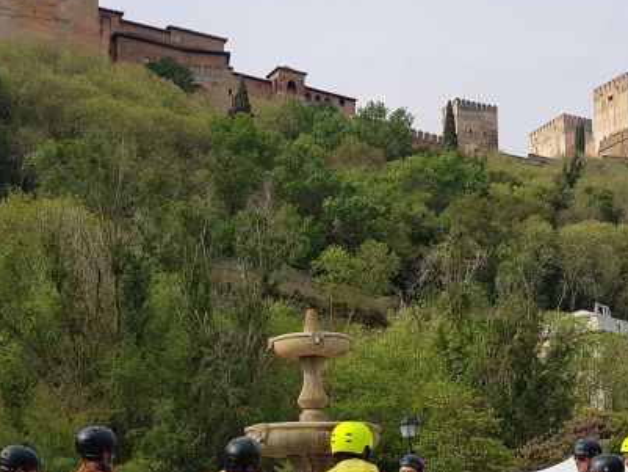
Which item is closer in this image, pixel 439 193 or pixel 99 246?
pixel 99 246

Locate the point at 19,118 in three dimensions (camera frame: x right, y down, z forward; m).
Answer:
(-17.40, -6.87, 65.52)

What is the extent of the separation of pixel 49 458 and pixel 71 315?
5.19 metres

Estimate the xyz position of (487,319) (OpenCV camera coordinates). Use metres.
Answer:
(5.66, 2.69, 33.12)

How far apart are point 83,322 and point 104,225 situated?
272 centimetres

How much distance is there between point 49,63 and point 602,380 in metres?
49.5

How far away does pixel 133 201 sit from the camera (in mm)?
31158

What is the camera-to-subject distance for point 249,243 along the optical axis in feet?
94.3

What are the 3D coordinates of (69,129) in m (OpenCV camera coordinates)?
(-14.46, -6.24, 65.19)

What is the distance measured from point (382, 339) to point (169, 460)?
44.8 feet

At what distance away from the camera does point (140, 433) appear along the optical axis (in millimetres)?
26288

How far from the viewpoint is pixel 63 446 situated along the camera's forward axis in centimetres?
2364

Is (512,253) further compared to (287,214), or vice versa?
(512,253)

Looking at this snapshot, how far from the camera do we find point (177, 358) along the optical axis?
27.2 metres

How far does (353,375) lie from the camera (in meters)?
32.6

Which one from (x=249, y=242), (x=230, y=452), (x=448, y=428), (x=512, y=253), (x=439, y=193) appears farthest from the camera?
(x=439, y=193)

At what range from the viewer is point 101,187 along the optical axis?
29053 mm

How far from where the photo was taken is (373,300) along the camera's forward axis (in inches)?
2197

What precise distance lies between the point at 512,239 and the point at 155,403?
44.7m

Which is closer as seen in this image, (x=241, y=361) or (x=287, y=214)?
(x=241, y=361)

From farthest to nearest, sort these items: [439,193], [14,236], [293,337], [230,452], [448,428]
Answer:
[439,193] > [14,236] > [448,428] > [293,337] > [230,452]

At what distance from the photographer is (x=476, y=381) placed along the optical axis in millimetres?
30165

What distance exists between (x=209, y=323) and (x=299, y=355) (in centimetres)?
1424
